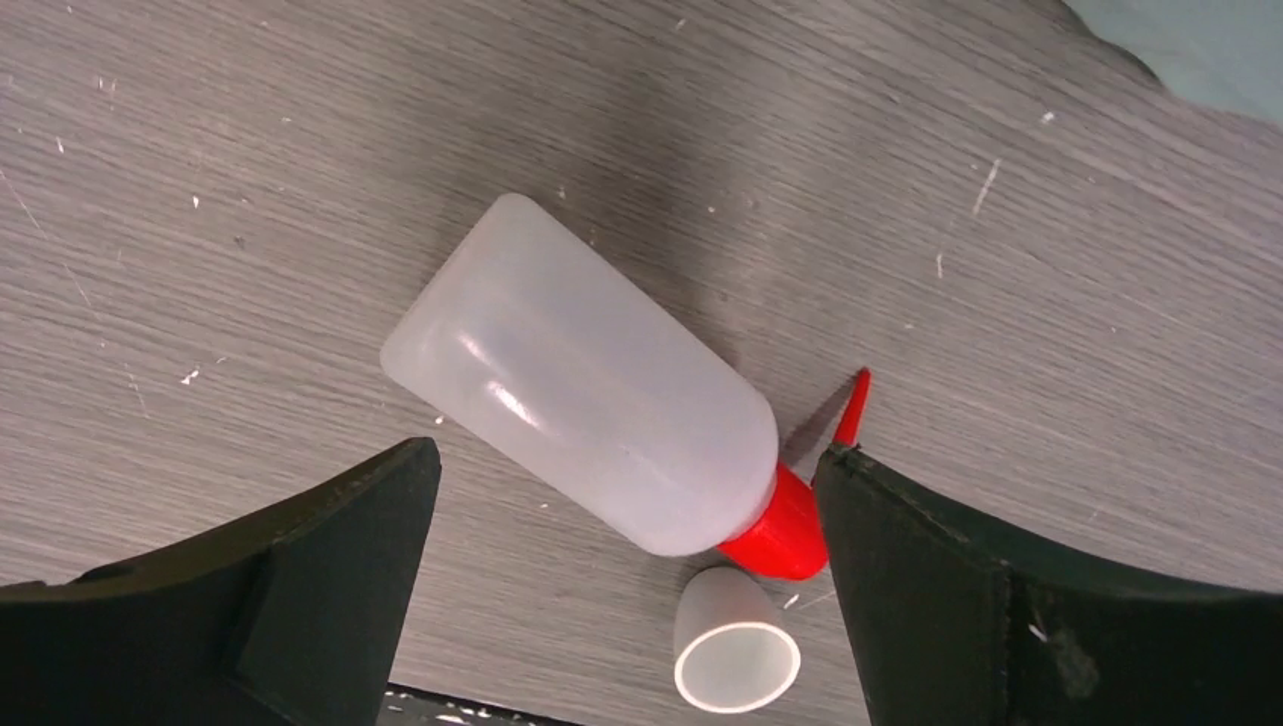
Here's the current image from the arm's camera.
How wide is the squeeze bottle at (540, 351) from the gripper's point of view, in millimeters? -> 54 millimeters
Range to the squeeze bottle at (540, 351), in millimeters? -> 152 millimeters
